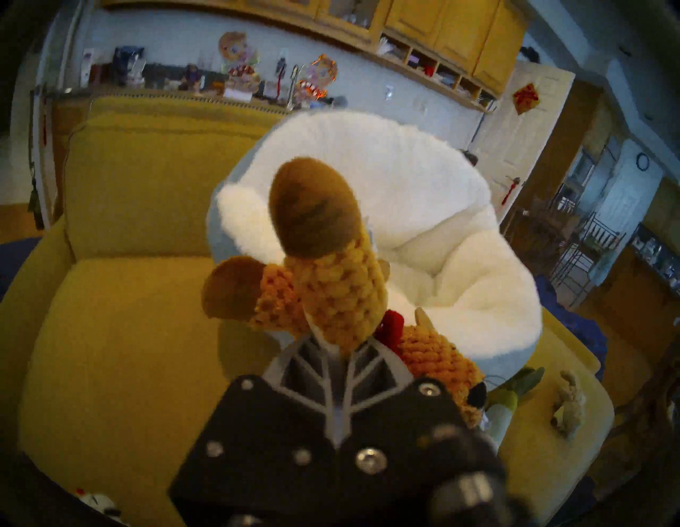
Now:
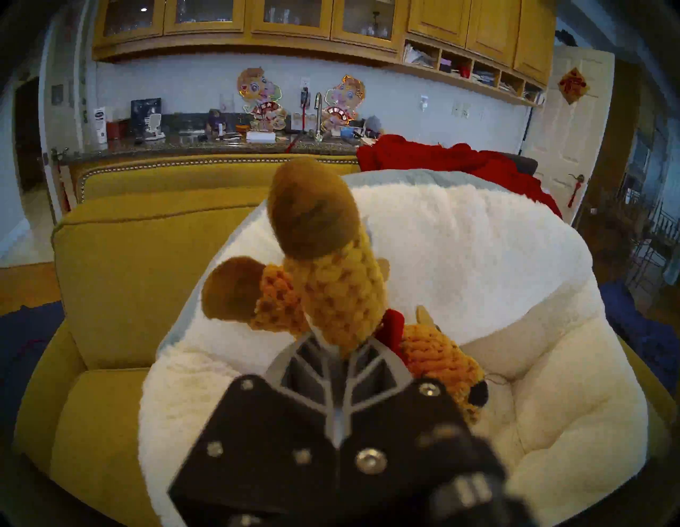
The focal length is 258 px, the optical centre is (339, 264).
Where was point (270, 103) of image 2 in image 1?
[247, 67]
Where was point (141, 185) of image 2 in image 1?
[147, 110]
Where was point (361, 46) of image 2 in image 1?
[341, 31]
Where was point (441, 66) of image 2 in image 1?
[409, 62]
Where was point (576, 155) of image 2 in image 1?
[516, 160]
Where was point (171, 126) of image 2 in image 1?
[149, 75]
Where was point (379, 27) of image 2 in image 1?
[360, 16]
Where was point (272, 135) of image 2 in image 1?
[249, 95]
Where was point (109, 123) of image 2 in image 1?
[93, 65]
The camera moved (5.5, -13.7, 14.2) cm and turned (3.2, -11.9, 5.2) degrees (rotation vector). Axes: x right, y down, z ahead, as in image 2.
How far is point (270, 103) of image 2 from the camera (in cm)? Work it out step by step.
Match in image 1: (247, 67)
Lens distortion: too large to triangulate
Depth ~ 155.4 cm
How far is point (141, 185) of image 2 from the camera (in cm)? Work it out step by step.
Match in image 1: (147, 110)
Lens distortion: too large to triangulate
Depth ~ 52.4 cm
